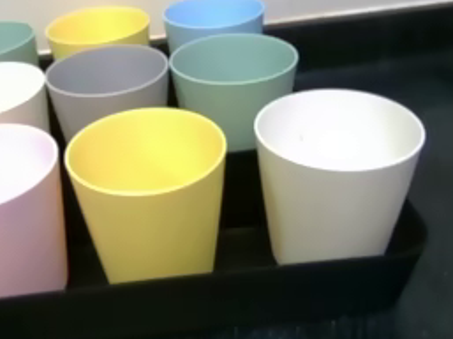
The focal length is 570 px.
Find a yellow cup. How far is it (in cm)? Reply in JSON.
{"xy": [143, 161], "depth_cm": 29.4}
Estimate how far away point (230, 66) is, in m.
0.368
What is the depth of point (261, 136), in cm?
25.9
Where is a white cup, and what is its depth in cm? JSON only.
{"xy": [339, 136], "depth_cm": 28.6}
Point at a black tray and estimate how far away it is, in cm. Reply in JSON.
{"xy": [258, 293], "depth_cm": 26.8}
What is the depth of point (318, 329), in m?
0.275
